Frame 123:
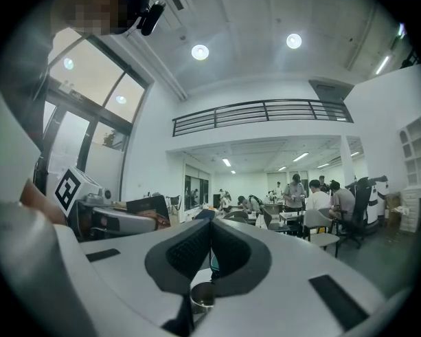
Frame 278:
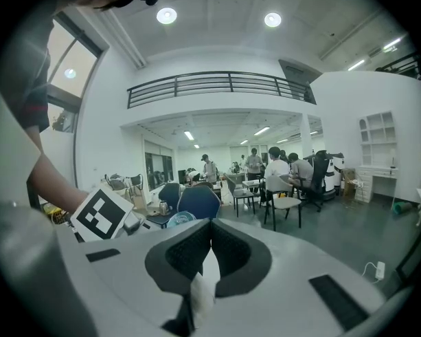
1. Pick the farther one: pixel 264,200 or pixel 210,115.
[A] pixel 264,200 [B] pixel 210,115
B
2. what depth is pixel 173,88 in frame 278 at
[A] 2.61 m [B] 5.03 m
A
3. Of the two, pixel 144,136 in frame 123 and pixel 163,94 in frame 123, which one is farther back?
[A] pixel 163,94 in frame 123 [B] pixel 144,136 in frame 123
A
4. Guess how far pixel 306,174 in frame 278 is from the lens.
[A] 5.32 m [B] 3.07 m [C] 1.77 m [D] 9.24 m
C
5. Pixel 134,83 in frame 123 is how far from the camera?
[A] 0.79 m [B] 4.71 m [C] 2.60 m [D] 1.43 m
C
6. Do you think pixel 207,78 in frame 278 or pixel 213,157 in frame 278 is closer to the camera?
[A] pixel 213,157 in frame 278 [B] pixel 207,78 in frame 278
B
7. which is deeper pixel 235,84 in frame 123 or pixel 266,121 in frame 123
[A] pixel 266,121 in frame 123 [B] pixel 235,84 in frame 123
B
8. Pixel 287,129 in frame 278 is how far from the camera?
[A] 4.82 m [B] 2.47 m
A
